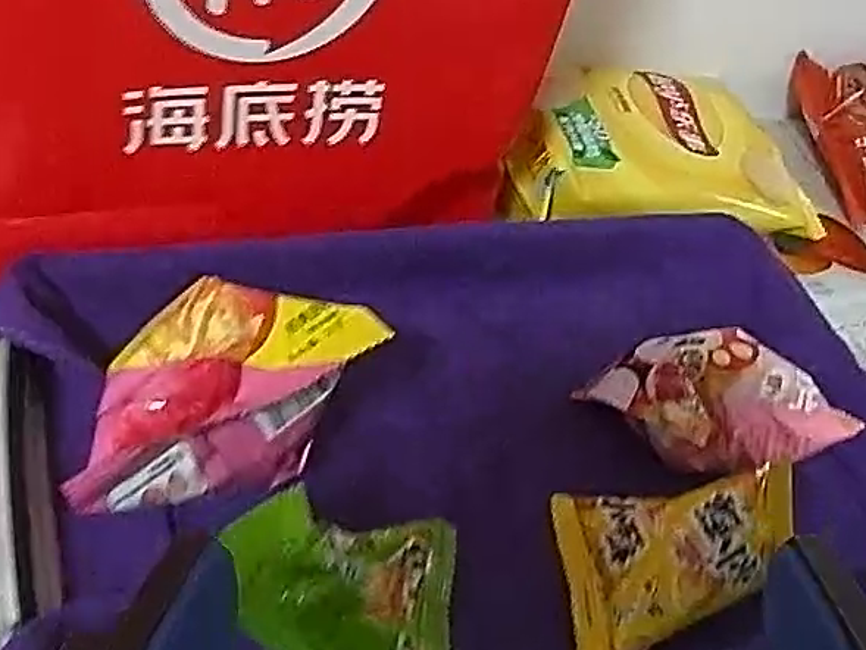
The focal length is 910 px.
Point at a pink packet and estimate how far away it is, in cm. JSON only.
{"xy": [707, 393], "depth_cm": 32.6}
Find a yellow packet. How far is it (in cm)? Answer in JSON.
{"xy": [665, 571], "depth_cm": 28.1}
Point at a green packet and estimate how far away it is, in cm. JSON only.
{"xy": [352, 599], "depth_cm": 23.5}
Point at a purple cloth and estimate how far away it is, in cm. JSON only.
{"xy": [516, 349], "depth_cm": 37.7}
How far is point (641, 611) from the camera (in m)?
0.278
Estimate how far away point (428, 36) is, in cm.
31.3
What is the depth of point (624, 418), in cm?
36.5
